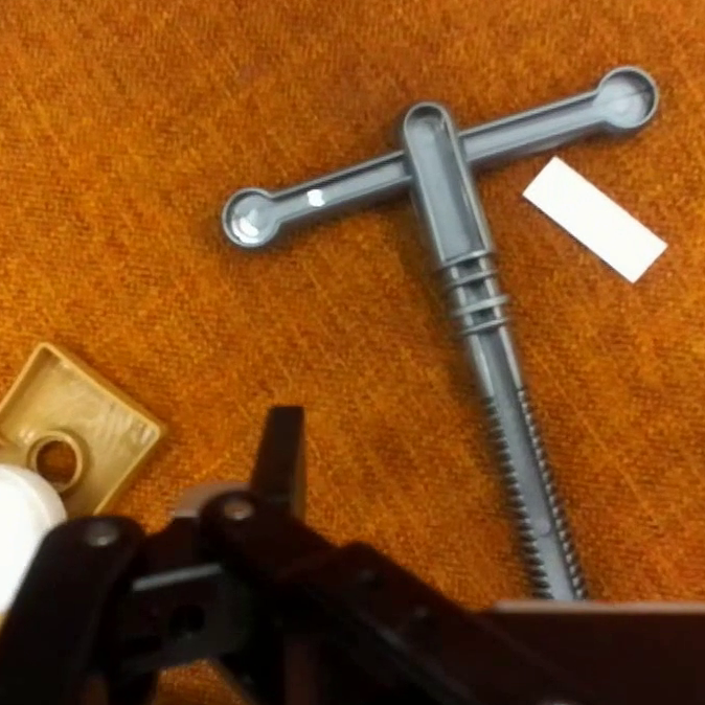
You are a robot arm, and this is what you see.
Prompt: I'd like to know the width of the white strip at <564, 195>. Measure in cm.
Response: 1.3 centimetres

